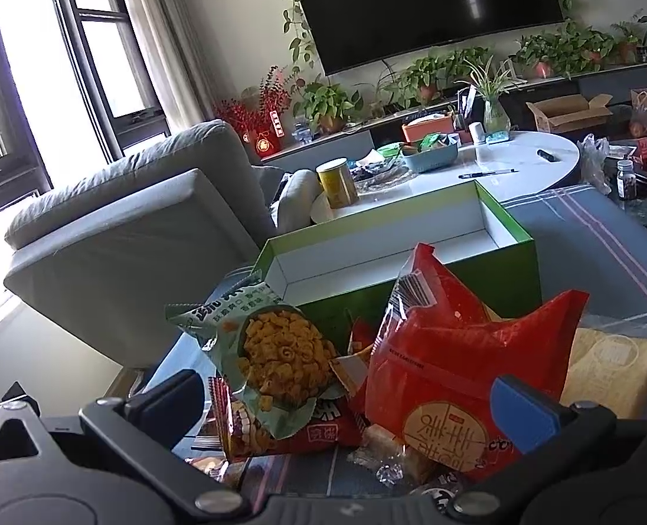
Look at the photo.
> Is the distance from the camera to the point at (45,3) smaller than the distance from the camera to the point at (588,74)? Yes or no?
yes
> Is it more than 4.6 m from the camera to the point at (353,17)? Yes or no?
no
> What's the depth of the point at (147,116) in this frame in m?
2.21
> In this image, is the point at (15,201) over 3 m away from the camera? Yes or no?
no
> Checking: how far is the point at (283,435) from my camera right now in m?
0.26
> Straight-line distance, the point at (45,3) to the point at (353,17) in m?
1.72
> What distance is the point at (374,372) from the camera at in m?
0.23
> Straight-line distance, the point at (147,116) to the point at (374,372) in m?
2.39
